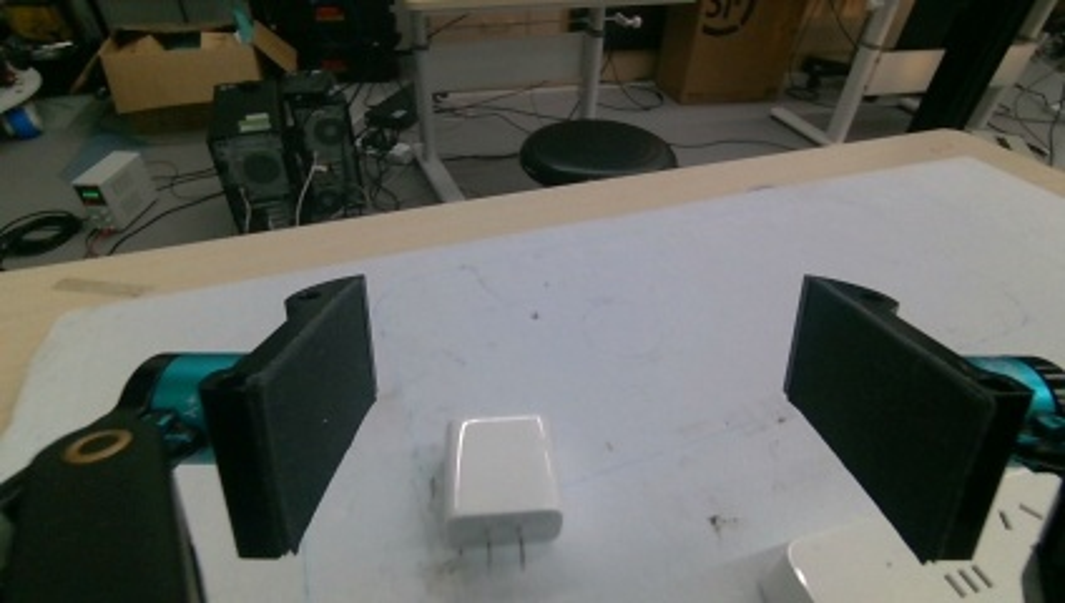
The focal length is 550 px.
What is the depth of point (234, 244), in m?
0.417
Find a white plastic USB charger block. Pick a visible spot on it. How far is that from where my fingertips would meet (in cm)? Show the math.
Where the fingertips would meet: at (579, 337), depth: about 11.4 cm
White plastic USB charger block: at (501, 486), depth: about 22.4 cm
Ahead = object depth - fingertip depth = 22.4 - 11.4 = 11.0 cm
Right of the fingertips: about -2.3 cm
Down from the fingertips: about 6.8 cm
Straight-line distance = sqrt(ahead^2 + right^2 + down^2) = sqrt(11.0^2 + (-2.3)^2 + 6.8^2) = 13.1 cm
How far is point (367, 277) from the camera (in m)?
0.368
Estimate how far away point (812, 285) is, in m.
0.095
